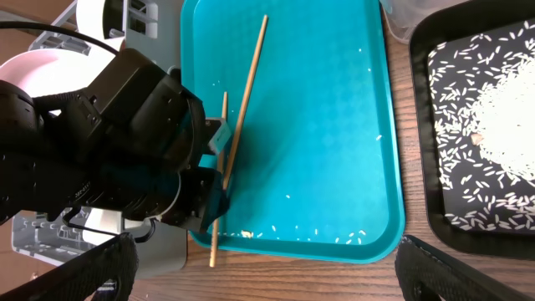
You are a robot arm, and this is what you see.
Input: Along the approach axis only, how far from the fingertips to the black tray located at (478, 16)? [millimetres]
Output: Roughly 165 millimetres ahead of the tips.
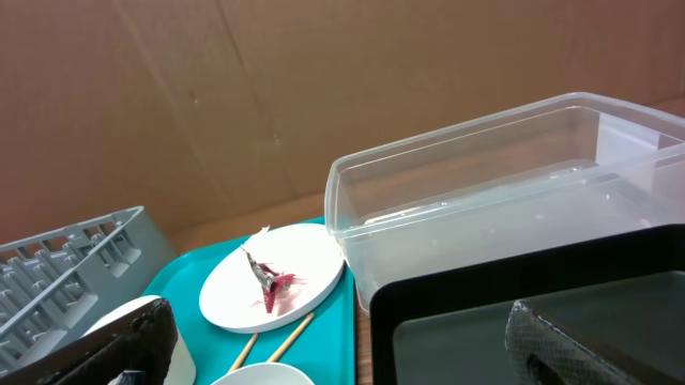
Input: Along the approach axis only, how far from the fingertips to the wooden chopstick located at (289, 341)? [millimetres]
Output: Roughly 169 millimetres ahead of the tips.
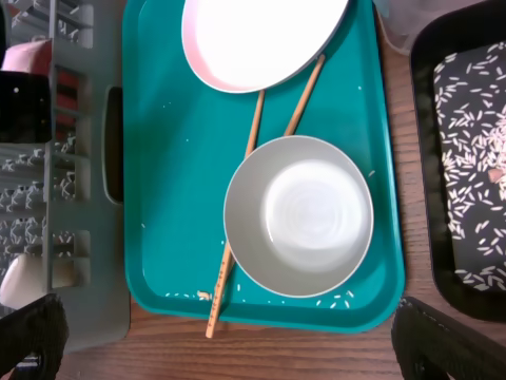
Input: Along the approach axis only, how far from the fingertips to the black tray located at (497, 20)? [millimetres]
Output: Roughly 165 millimetres ahead of the tips.
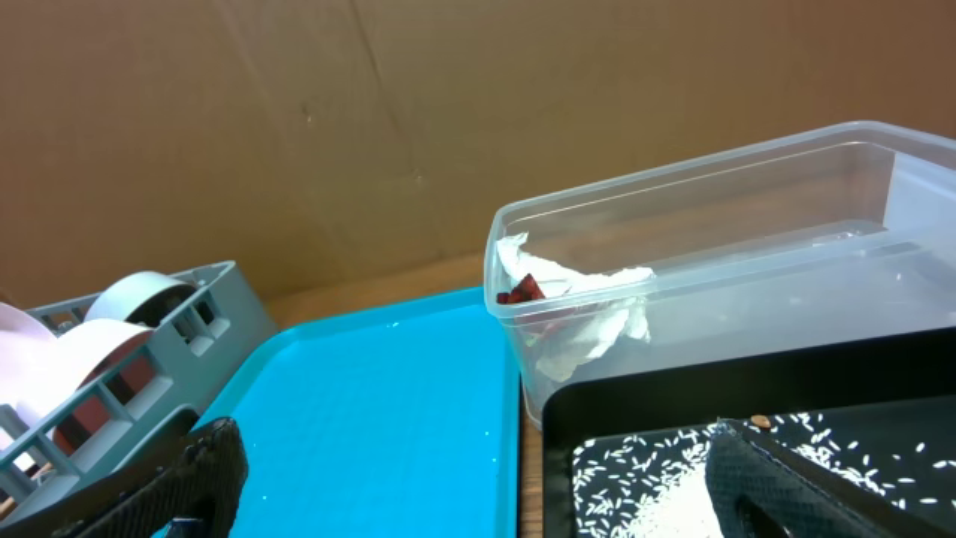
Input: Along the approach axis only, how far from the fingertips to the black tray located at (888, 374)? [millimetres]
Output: Roughly 151 millimetres ahead of the tips.
